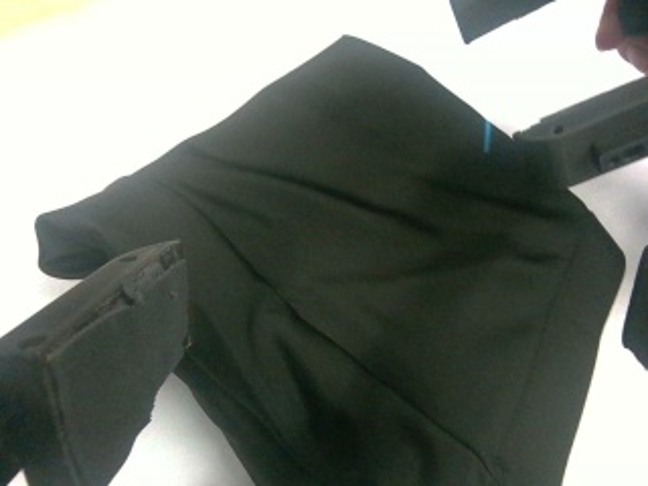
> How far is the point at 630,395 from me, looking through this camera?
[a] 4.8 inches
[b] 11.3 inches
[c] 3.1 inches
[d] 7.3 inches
d
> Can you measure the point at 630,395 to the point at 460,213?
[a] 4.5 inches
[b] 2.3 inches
a
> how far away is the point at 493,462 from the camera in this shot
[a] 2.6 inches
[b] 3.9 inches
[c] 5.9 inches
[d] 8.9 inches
c
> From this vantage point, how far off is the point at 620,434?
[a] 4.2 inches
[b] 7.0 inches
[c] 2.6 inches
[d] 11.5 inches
b
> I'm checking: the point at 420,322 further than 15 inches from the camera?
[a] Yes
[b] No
b
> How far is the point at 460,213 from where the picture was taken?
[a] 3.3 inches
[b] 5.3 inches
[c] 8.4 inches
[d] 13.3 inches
c
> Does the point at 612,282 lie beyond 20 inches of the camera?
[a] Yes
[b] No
b
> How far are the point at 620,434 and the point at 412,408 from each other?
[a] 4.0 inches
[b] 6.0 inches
a
